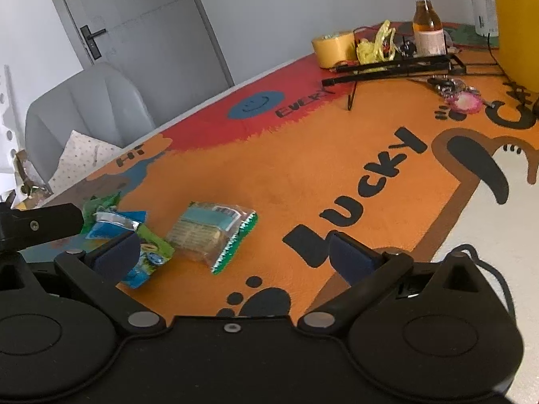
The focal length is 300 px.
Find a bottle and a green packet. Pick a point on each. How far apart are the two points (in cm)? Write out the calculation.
Bottle: pixel (427, 24), depth ≈ 34.8 cm
Green packet: pixel (208, 232), depth ≈ 22.2 cm
Offset across the image ≈ 40.8 cm
Depth offset = 34.8 − 22.2 = 12.6 cm
Distance = √(offset across the image² + depth offset²) = √(40.8² + 12.6²) = 42.7 cm
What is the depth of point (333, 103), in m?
0.376
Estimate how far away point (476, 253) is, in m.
0.136
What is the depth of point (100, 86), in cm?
99.1
